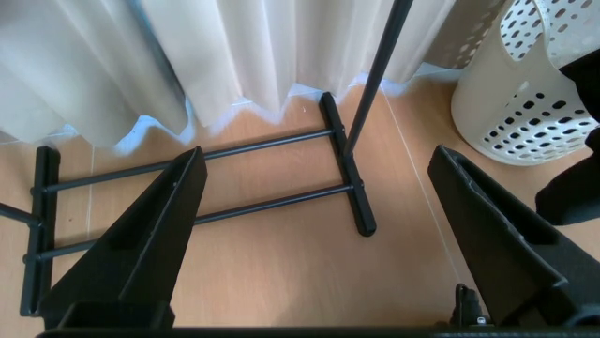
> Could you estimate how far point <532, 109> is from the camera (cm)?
About 60 cm
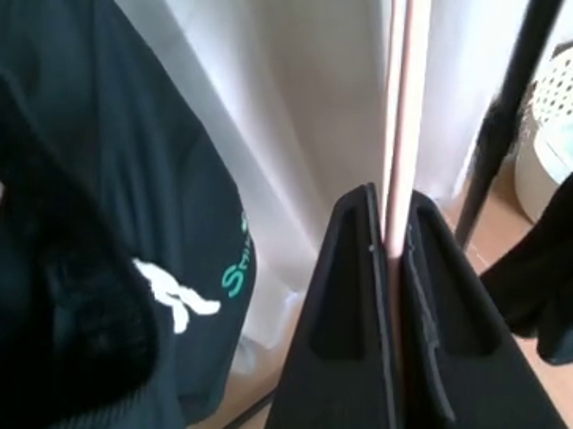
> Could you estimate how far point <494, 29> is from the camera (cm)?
About 73 cm
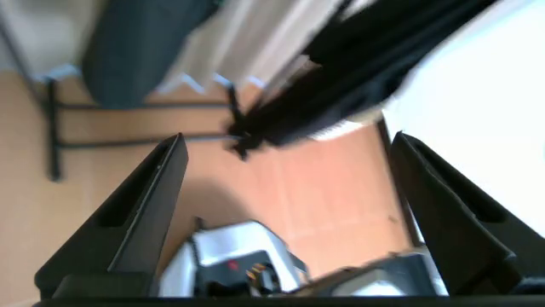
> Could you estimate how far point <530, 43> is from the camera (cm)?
About 118 cm
